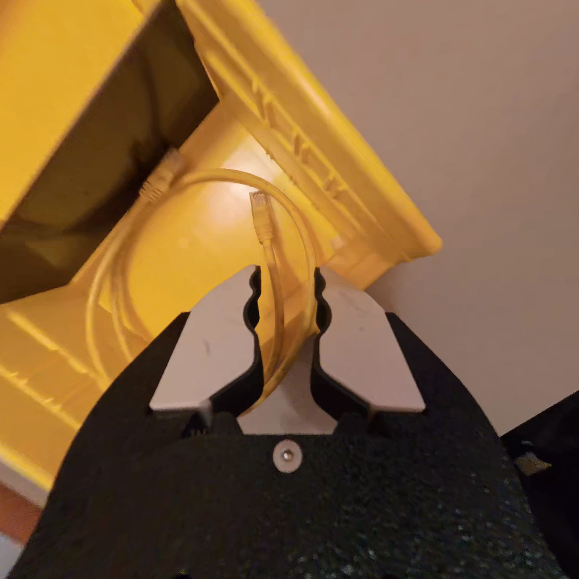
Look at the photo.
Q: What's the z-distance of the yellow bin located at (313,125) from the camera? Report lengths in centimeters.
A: about 8.8 centimeters
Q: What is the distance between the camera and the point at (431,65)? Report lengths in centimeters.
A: about 15.6 centimeters
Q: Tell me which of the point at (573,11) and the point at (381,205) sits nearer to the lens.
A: the point at (381,205)
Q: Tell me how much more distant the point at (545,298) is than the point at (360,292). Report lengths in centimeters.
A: about 8.7 centimeters
